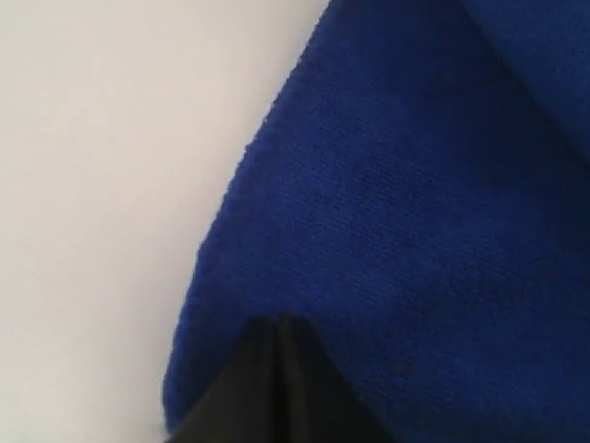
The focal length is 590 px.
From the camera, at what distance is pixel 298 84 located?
5.08 inches

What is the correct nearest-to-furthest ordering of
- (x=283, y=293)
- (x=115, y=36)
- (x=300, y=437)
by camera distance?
1. (x=300, y=437)
2. (x=283, y=293)
3. (x=115, y=36)

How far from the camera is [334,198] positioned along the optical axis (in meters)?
0.125

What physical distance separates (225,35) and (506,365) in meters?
0.103

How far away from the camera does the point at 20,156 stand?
14.4cm

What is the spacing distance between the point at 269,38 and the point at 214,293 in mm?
69

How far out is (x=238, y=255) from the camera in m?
0.124

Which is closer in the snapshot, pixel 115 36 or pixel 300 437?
pixel 300 437

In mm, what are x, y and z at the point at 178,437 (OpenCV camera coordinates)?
(-15, 28, 76)

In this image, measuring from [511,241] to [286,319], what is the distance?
0.173ft

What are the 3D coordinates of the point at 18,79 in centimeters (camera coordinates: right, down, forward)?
(-7.1, -3.7, 14.9)

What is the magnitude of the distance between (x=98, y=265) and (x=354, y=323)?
0.061 meters

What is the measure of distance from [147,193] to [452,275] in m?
0.073

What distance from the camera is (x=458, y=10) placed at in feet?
0.434

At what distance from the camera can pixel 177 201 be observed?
0.460ft

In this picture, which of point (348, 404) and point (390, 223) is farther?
point (390, 223)

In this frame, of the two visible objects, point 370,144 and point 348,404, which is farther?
point 370,144

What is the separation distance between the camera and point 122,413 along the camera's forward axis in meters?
0.129

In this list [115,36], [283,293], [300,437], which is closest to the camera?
[300,437]

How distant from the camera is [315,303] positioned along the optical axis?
12.5cm

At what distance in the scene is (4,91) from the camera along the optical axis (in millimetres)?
148

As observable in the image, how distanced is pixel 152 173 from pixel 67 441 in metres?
0.063

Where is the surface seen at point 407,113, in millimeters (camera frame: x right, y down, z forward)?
(25, -24, 130)
